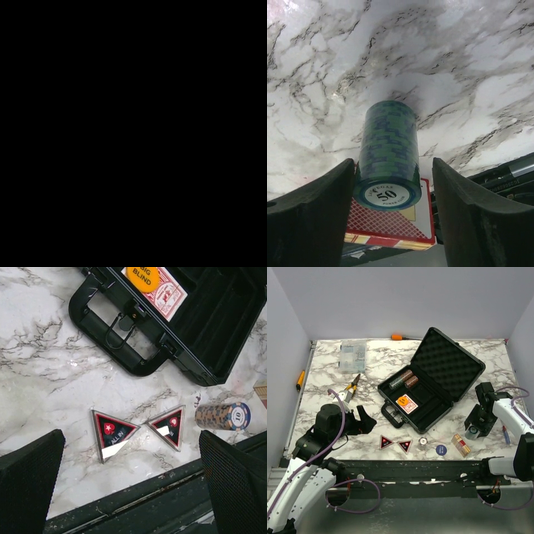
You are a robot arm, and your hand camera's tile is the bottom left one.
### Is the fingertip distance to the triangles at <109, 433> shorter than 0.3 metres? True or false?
True.

